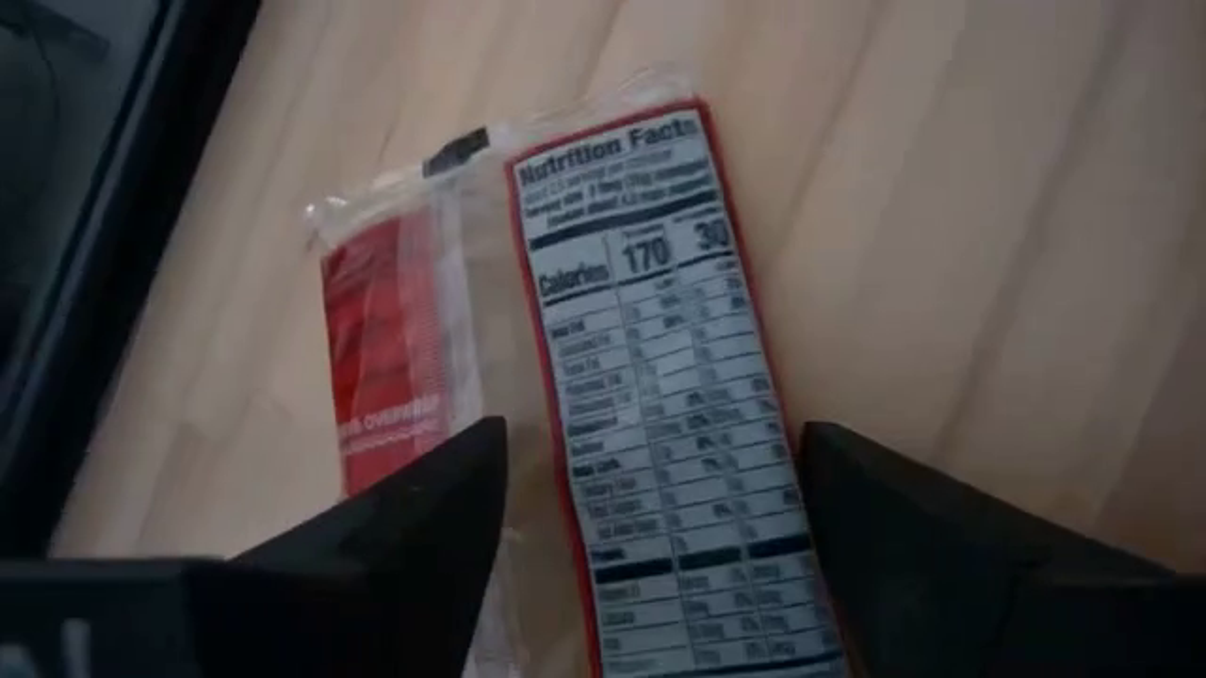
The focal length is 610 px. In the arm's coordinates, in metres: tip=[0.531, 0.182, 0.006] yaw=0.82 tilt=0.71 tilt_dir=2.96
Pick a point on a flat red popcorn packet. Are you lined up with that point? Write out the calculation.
Flat red popcorn packet: pixel (641, 398)
Where the gripper would land, going straight down: (663, 450)
Gap right in the picture ≈ -0.003 m
Gap up in the picture ≈ 0.009 m
Picture right, in the arm's axes = (cos(yaw), sin(yaw)) = (cos(0.82), sin(0.82)) = (0.682, 0.731)
Picture up, in the arm's axes = (-sin(yaw), cos(yaw)) = (-0.731, 0.682)
Move = gap right × picture right + gap up × picture up = -0.003 × (0.682, 0.731) + 0.009 × (-0.731, 0.682) = (-0.009, 0.004) m
Target = tip + move = (0.531, 0.182) + (-0.009, 0.004) = (0.522, 0.186) m
Length of the move = √((-0.009)² + 0.004²) = 0.010 m
Lined up (within 0.02 m)? 0.010 < 0.02, so yes
